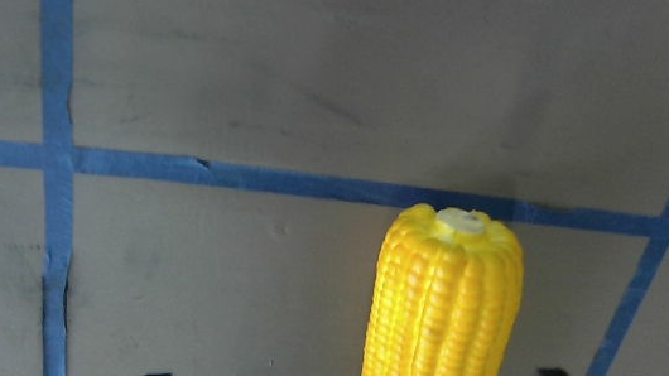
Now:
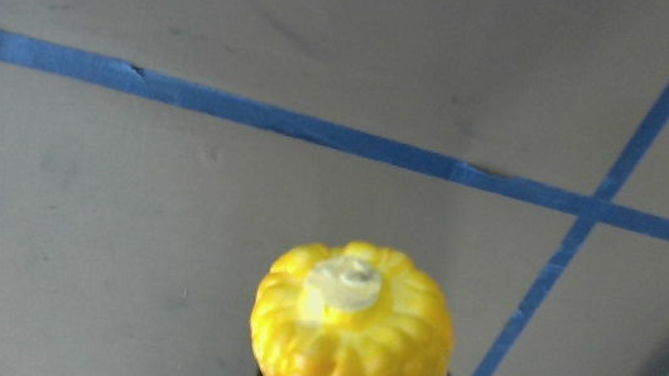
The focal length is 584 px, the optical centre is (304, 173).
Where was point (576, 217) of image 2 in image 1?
[648, 239]
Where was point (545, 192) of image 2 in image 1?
[611, 220]
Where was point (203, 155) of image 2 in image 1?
[272, 231]
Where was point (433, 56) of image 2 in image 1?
[477, 108]
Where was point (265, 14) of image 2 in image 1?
[313, 95]
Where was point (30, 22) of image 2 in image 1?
[105, 135]
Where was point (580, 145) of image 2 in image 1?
[637, 170]
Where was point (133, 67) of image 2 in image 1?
[199, 161]
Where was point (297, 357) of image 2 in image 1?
moved
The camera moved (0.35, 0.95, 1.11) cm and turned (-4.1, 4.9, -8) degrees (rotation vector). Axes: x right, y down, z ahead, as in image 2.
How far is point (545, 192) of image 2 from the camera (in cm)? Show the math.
Match in image 1: (611, 220)
Lens distortion: small
With the camera's turn undone = (611, 220) rotated by (4.1, -4.9, 8) degrees = (542, 214)
Parallax in y = 214 - 192 = 22 px
Pixels from centre = 214 - 173 = 41 px
Depth = (focal length * move down - pixels from centre * move ahead) / parallax = (584 * 0.95 - 41 * 1.11) / 22 = (554.8 - 45.51) / 22 = 509.29 / 22 = 23.1 cm
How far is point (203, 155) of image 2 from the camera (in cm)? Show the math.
Match in image 1: (272, 231)
Lens distortion: small
With the camera's turn undone = (272, 231) rotated by (4.1, -4.9, 8) degrees = (217, 181)
Parallax in y = 181 - 155 = 26 px
Pixels from centre = 181 - 173 = 8 px
Depth = (focal length * move down - pixels from centre * move ahead) / parallax = (584 * 0.95 - 8 * 1.11) / 26 = (554.8 - 8.88) / 26 = 545.92 / 26 = 21.0 cm
